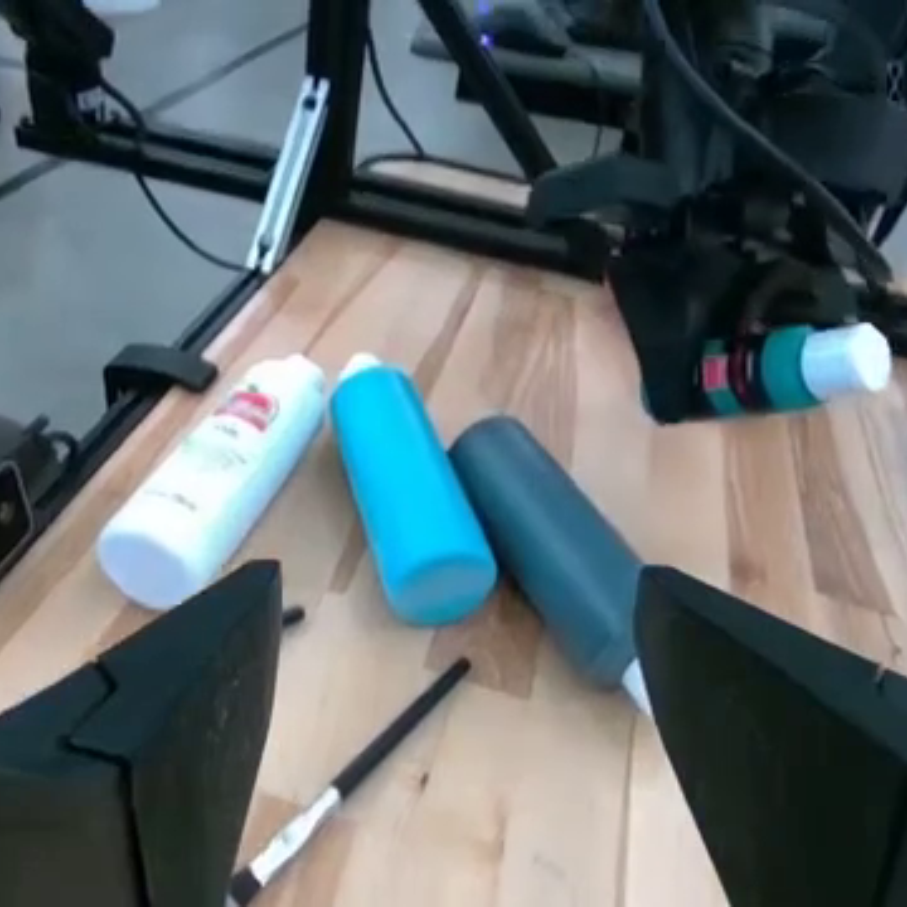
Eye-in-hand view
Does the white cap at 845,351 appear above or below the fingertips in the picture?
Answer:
above
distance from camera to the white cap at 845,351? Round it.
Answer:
approximately 31 cm
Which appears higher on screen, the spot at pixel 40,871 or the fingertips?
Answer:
the fingertips
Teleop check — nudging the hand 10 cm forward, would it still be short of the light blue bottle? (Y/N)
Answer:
Y
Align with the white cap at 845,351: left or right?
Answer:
right
